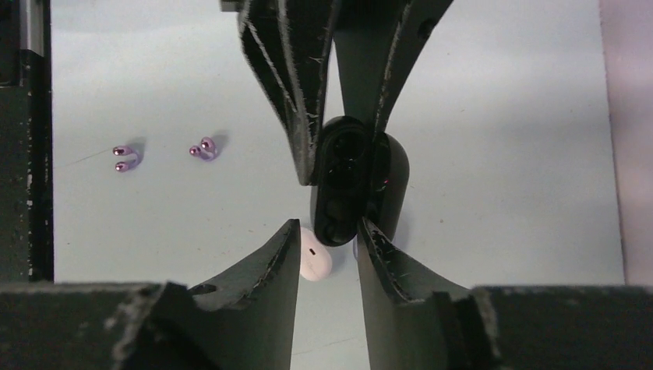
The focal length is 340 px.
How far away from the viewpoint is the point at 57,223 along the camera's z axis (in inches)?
14.91

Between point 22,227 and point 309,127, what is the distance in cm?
41.0

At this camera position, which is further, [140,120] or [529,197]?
[529,197]

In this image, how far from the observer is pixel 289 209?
402mm

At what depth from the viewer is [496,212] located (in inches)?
16.75

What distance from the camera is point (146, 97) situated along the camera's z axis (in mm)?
396

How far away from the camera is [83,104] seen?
0.389m

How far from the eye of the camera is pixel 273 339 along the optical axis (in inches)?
3.07

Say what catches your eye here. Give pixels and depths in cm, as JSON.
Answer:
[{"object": "case", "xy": [351, 181], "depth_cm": 15.4}]

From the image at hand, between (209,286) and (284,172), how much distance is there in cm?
33.2

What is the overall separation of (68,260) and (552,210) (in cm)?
59.4

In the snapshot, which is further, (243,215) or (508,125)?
(508,125)

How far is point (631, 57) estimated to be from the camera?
16.78 inches

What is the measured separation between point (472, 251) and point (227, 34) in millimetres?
406

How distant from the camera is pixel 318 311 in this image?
0.398 meters

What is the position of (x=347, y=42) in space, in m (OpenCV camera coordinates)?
(0.010, -0.070, 0.165)

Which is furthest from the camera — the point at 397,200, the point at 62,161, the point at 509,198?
the point at 509,198

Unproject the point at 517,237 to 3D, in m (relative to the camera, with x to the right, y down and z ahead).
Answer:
(0.245, 0.068, 0.426)
